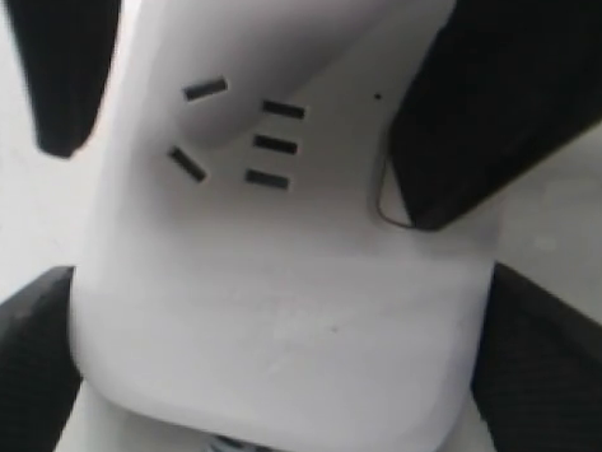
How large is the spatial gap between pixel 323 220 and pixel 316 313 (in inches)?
0.61

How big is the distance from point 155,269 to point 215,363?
0.019 meters

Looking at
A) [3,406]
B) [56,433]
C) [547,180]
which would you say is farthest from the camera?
[547,180]

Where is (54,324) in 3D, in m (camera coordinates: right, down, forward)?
(-0.042, 0.016, 0.106)

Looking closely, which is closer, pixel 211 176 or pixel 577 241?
pixel 211 176

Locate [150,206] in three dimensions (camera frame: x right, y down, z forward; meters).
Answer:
(-0.025, -0.003, 0.103)

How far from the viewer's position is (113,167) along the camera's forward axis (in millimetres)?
103

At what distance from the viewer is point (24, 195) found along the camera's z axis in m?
0.136

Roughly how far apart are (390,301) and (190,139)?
0.043 meters

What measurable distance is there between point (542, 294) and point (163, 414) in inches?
2.57

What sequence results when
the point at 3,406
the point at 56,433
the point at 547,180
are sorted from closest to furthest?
the point at 3,406, the point at 56,433, the point at 547,180

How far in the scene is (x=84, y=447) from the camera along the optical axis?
0.136 m

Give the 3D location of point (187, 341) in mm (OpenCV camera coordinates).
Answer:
(-19, 19, 106)

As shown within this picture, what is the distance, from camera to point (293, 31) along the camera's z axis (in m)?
0.101

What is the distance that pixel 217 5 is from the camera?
0.323 feet

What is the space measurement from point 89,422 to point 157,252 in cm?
5.4

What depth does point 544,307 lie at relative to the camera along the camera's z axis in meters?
0.101

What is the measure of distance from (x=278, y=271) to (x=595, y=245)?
0.240 feet

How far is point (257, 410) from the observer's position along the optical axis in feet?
0.353

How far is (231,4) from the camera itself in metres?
0.099

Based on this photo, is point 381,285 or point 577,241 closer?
point 381,285

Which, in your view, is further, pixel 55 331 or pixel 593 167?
pixel 593 167

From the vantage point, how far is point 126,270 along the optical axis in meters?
0.104
